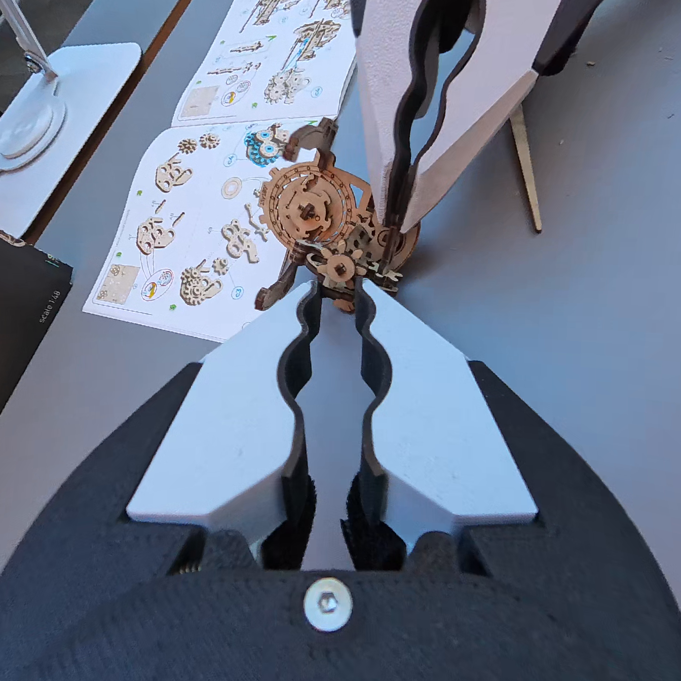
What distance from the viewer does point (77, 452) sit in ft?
0.752

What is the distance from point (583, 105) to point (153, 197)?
25.8 cm

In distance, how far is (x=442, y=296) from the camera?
18.3 cm

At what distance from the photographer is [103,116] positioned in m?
0.350

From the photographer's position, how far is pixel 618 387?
14.9 centimetres

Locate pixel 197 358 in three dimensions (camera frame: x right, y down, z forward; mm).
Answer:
(-77, 9, 221)

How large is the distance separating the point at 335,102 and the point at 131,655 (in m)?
0.270

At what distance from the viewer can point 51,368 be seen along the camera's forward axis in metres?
0.260

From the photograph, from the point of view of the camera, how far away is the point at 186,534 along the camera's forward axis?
0.064 meters

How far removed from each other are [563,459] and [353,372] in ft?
0.388

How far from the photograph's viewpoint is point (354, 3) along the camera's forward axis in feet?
0.434

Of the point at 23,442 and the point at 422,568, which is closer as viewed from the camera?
the point at 422,568

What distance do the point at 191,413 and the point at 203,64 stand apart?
1.121 ft

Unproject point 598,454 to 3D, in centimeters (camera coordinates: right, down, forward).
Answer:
(9.0, 3.9, 14.4)

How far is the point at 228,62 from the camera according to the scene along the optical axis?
11.95 inches

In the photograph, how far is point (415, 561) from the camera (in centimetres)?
5.9

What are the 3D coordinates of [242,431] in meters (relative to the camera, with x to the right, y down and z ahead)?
(-0.019, 0.017, 0.079)

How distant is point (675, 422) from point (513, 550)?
118 mm

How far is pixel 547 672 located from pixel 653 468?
0.402 ft
